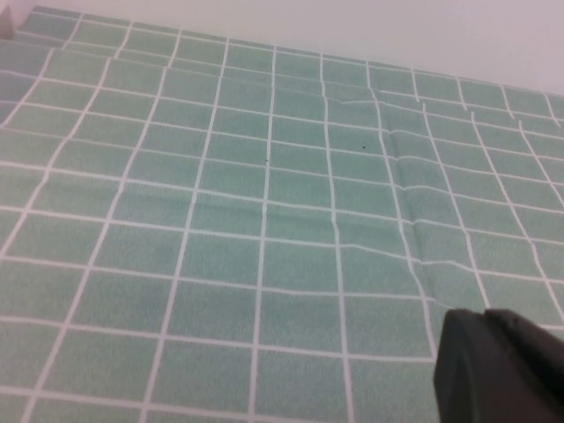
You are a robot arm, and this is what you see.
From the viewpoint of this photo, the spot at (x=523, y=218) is 45.6 cm away.
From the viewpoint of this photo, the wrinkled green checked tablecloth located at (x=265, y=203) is 40.9 cm away.
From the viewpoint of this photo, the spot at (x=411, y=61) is 64.4 cm away.
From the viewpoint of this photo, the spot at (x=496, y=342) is 9.6 cm away.
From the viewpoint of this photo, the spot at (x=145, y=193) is 39.5 cm away.
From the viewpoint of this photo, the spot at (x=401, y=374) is 31.3 cm away.
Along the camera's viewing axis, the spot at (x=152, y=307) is 31.9 cm out.
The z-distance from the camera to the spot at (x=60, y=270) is 32.9 cm.
